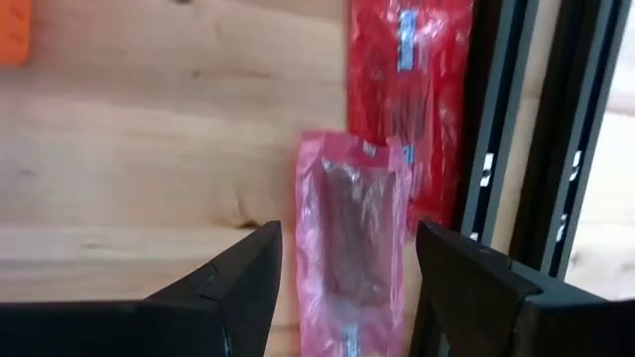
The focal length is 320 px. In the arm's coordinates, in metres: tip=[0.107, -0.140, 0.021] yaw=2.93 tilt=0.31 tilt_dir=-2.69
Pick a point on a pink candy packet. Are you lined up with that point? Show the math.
Pink candy packet: at (353, 238)
Where the gripper would land: (330, 208)
Error right in the picture ≈ 0.011 m
Error up in the picture ≈ -0.014 m
Picture right, in the arm's axes = (cos(yaw), sin(yaw)) = (cos(2.93), sin(2.93)) = (-0.978, 0.210)
Picture up, in the arm's axes = (-sin(yaw), cos(yaw)) = (-0.210, -0.978)
Move = error right × picture right + error up × picture up = 0.011 × (-0.978, 0.210) + (-0.014) × (-0.210, -0.978) = (-0.008, 0.016) m
New position = tip + move = (0.107, -0.140) + (-0.008, 0.016) = (0.099, -0.124) m
Distance to move = √((-0.008)² + 0.016²) = 0.018 m
Lined up (within 0.02 m)? 0.018 < 0.02, so yes
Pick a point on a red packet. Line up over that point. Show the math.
Red packet: at (409, 99)
Where the gripper would land: (330, 208)
Error right in the picture ≈ 0.036 m
Error up in the picture ≈ 0.047 m
Picture right, in the arm's axes = (cos(yaw), sin(yaw)) = (cos(2.93), sin(2.93)) = (-0.978, 0.210)
Picture up, in the arm's axes = (-sin(yaw), cos(yaw)) = (-0.210, -0.978)
Move = error right × picture right + error up × picture up = 0.036 × (-0.978, 0.210) + 0.047 × (-0.210, -0.978) = (-0.045, -0.038) m
New position = tip + move = (0.107, -0.140) + (-0.045, -0.038) = (0.062, -0.178) m
Distance to move = √((-0.045)² + (-0.038)²) = 0.059 m
Lined up already (within 0.02 m)? 0.059 ≥ 0.02, so no
